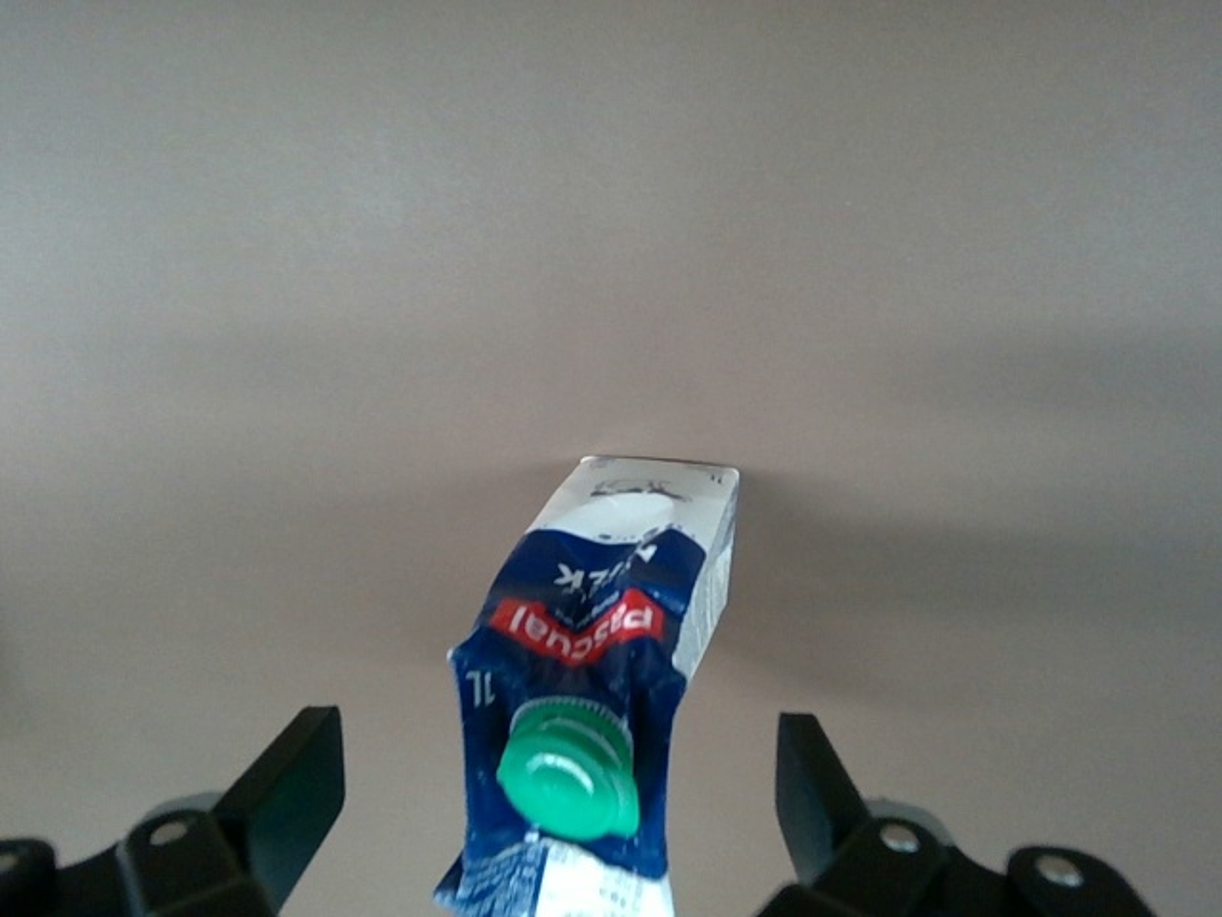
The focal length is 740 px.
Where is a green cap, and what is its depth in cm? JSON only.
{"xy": [566, 763], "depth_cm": 16.3}
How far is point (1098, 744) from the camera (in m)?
0.339
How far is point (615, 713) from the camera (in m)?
0.172
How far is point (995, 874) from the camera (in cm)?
10.4
